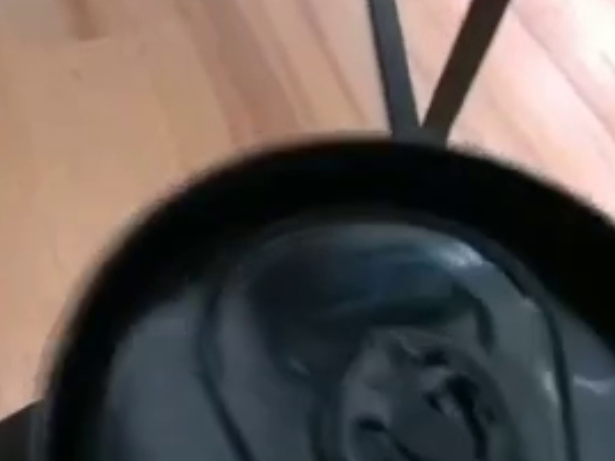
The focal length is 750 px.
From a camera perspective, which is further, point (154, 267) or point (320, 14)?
point (320, 14)

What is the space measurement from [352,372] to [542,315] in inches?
0.83

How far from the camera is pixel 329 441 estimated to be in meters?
0.067

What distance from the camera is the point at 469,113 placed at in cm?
29.2

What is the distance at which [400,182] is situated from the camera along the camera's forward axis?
7.8 centimetres

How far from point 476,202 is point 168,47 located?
232mm

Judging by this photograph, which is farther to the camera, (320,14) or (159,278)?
(320,14)

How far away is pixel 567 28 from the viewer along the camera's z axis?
1.079 ft

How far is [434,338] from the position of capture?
0.238 ft

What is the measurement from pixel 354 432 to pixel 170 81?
231 mm

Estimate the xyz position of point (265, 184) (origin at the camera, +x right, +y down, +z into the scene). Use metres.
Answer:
(-0.004, -0.005, 0.076)

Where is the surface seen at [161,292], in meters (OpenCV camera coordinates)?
(-0.015, 0.006, 0.074)

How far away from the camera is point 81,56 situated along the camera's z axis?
0.916 ft

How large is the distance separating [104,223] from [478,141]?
14.0cm

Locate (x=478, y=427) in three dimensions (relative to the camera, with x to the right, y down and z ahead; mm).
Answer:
(16, 18, 69)

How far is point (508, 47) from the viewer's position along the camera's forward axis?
0.317 meters

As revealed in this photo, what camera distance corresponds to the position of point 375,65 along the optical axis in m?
0.300

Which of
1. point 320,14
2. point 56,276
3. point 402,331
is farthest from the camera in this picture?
point 320,14

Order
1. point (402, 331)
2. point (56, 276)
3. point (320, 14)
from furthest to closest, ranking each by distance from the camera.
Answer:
point (320, 14), point (56, 276), point (402, 331)

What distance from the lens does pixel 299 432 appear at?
0.224 feet

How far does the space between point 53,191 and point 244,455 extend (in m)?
0.196
